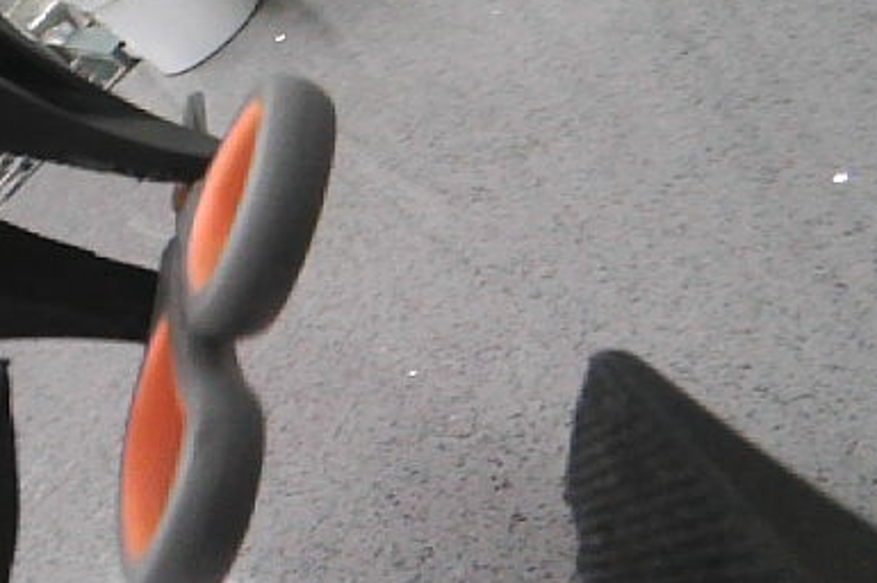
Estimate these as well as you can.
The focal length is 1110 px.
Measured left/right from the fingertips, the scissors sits 0.9 centimetres left.
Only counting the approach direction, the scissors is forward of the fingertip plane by 3.9 centimetres.
